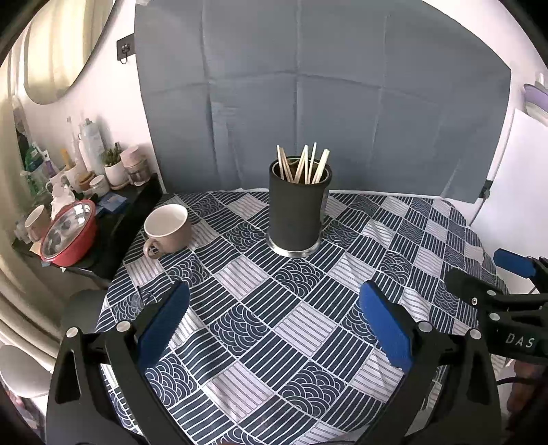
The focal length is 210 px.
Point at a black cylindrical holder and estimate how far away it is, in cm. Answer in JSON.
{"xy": [297, 212], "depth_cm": 35.0}
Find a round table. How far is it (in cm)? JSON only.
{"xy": [260, 308], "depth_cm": 33.2}
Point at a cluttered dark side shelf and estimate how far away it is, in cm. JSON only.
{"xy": [112, 208], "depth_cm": 40.2}
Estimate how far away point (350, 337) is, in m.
0.29
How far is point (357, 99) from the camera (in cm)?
40.1
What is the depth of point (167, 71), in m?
0.35
